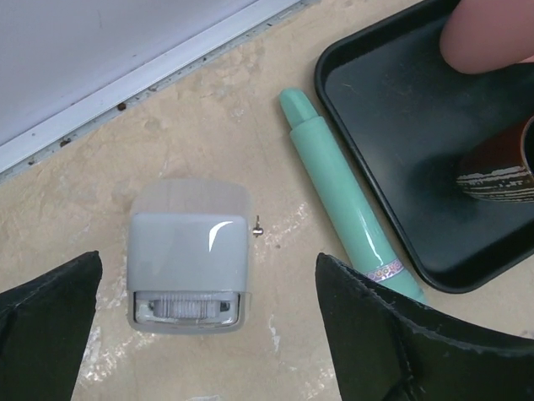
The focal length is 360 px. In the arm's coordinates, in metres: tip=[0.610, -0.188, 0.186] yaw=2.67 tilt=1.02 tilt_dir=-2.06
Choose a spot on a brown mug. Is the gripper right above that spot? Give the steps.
Brown mug: at (520, 168)
Where the gripper would land: (208, 261)
Offset right in the picture ≈ 0.217 m
Offset up in the picture ≈ 0.066 m
Picture right, in the arm's axes = (cos(yaw), sin(yaw)) = (cos(2.67), sin(2.67)) = (-0.891, 0.454)
Picture up, in the arm's axes = (-sin(yaw), cos(yaw)) = (-0.454, -0.891)
Move = offset right × picture right + offset up × picture up = 0.217 × (-0.891, 0.454) + 0.066 × (-0.454, -0.891) = (-0.223, 0.040) m
Goal = tip + move = (0.610, -0.188) + (-0.223, 0.040) = (0.387, -0.148) m
Distance to move = √((-0.223)² + 0.040²) = 0.227 m
Lined up (within 0.02 m)? 0.227 ≥ 0.02, so no
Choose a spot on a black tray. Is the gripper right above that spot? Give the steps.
Black tray: at (414, 111)
Where the gripper would land: (208, 261)
Offset right in the picture ≈ 0.191 m
Offset up in the picture ≈ 0.141 m
Picture right, in the arm's axes = (cos(yaw), sin(yaw)) = (cos(2.67), sin(2.67)) = (-0.891, 0.454)
Picture up, in the arm's axes = (-sin(yaw), cos(yaw)) = (-0.454, -0.891)
Move = offset right × picture right + offset up × picture up = 0.191 × (-0.891, 0.454) + 0.141 × (-0.454, -0.891) = (-0.234, -0.039) m
Goal = tip + move = (0.610, -0.188) + (-0.234, -0.039) = (0.376, -0.227) m
Distance to move = √((-0.234)² + (-0.039)²) = 0.237 m
Lined up (within 0.02 m)? 0.237 ≥ 0.02, so no
